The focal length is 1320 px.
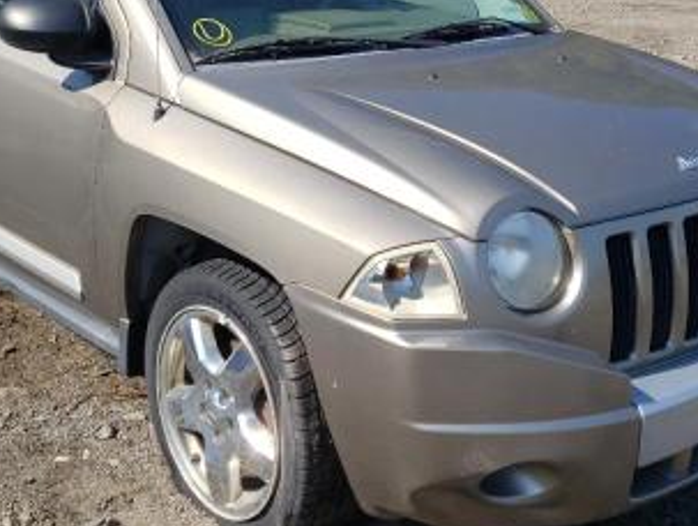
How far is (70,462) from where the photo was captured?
4166 mm

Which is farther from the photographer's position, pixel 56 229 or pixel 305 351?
pixel 56 229

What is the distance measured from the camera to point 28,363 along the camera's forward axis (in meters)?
4.88

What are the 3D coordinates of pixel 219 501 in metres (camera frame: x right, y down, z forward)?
(-0.36, 0.67, 3.77)

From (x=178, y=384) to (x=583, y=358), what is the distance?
1.27 m

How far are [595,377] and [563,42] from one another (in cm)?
169

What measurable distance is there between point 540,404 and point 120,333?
1434 millimetres

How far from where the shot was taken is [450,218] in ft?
10.1

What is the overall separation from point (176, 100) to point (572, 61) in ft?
4.32

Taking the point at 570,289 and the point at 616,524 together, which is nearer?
the point at 570,289

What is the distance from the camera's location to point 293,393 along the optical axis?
3.34 metres

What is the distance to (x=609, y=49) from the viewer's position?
4498 millimetres

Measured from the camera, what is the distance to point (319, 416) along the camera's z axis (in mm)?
3353

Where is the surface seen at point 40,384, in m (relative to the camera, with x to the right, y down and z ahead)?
(-1.09, 0.43, 4.72)

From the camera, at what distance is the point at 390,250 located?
308 centimetres

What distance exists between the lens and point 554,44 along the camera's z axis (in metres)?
4.39

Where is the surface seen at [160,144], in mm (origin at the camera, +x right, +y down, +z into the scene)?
(-526, -331, 3670)

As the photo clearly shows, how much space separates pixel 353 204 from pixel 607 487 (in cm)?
90

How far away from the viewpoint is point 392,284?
3105 mm

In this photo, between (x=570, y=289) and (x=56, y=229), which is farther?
(x=56, y=229)

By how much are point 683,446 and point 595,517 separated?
278 millimetres
